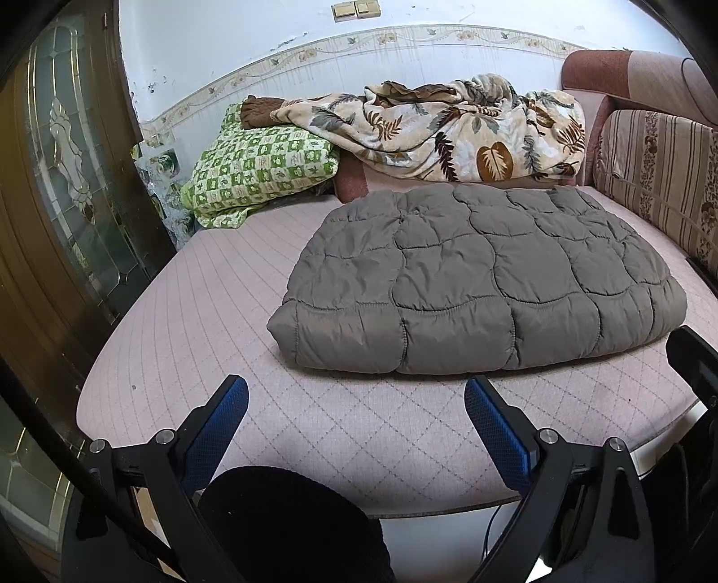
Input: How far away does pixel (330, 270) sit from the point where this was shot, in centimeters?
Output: 30.3
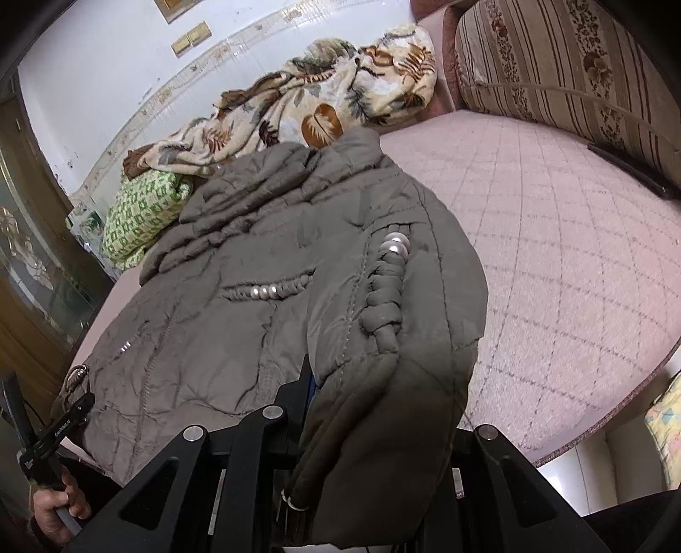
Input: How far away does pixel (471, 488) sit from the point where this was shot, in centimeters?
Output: 5.5
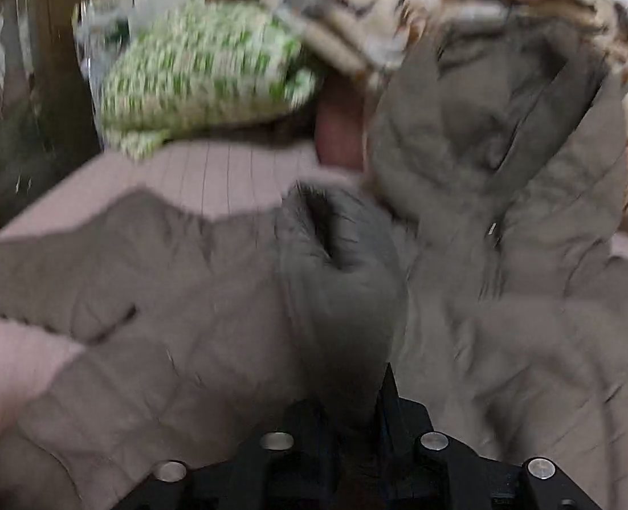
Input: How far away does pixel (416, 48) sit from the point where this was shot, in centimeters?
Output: 30.1
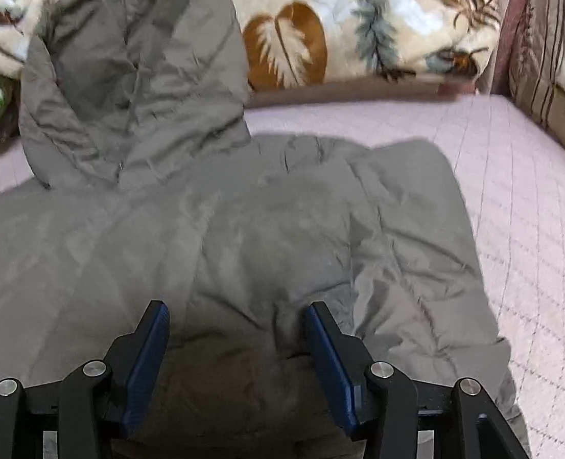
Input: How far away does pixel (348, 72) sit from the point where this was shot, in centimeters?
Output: 34.7
